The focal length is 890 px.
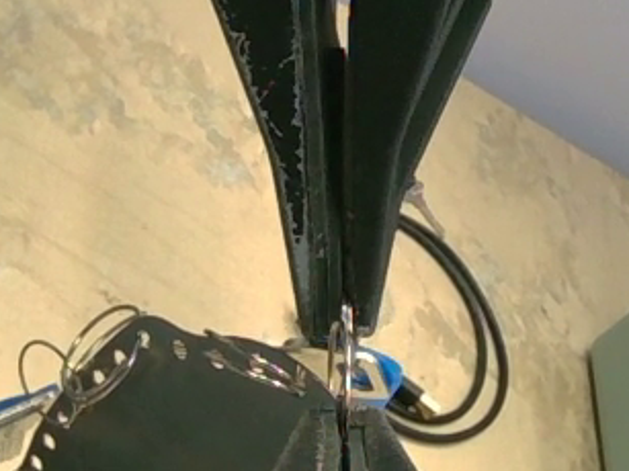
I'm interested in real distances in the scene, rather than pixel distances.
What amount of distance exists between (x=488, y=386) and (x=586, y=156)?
0.360 meters

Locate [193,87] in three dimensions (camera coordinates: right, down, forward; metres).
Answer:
(-0.072, -0.089, 0.541)

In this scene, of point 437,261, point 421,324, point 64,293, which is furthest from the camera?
point 437,261

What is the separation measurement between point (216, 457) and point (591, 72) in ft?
2.302

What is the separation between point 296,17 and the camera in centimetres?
13.5

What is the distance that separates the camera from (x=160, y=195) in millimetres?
477

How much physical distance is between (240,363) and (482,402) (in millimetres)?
385

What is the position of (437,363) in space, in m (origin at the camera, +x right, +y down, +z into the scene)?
(0.075, 0.078, 0.538)

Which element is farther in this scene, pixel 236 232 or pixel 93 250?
pixel 236 232

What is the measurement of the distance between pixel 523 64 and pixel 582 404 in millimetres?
323

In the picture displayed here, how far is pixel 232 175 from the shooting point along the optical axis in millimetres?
518

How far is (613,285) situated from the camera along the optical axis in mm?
725

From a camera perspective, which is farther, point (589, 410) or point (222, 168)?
point (589, 410)

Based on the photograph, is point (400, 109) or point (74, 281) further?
point (74, 281)

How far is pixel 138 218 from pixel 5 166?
0.226ft

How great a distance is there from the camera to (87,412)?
0.184m

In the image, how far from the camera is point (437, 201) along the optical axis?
63.5 cm

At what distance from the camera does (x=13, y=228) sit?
410 mm

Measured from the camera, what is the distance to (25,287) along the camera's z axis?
1.306ft

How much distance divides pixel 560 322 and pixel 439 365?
0.493 feet

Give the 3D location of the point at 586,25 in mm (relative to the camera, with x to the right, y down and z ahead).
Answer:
(235, -181, 755)

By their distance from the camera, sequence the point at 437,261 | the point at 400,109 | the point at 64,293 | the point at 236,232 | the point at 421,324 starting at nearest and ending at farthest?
the point at 400,109 → the point at 64,293 → the point at 236,232 → the point at 421,324 → the point at 437,261

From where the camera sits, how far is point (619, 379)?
23.35 inches
